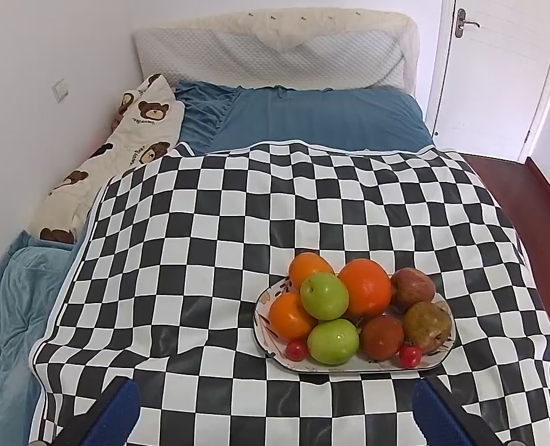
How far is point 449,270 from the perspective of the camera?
47.3cm

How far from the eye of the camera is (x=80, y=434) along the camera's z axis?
6.6cm

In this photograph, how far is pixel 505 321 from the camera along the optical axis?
15.30 inches

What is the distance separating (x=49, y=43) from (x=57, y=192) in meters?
0.65

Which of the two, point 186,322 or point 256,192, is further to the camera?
point 256,192

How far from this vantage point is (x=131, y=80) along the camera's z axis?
5.549ft

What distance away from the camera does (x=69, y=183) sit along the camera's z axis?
112.2 centimetres

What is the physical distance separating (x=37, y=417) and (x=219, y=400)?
12.26 inches

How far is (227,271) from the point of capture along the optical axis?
459 mm

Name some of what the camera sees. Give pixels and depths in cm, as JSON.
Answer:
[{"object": "white headboard pillow", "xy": [272, 49], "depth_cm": 165.4}, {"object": "black-and-white checkered cloth", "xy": [272, 217], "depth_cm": 51.9}, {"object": "blue bed", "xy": [327, 119], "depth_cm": 148.3}, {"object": "white patterned plate", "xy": [446, 349], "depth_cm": 37.2}, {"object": "bear-print quilt", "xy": [120, 152], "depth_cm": 131.9}]

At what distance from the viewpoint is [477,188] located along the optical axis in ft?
1.84

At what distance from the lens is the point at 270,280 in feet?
1.54

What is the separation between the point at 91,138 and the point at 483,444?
5.488ft

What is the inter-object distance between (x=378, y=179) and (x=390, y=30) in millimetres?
1420

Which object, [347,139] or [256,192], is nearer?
[256,192]

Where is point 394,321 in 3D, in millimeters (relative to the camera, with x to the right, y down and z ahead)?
(147, 117, 376)

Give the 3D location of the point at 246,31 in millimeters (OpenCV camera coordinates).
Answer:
(-152, -1057, 1591)

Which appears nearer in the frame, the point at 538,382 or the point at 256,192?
the point at 538,382
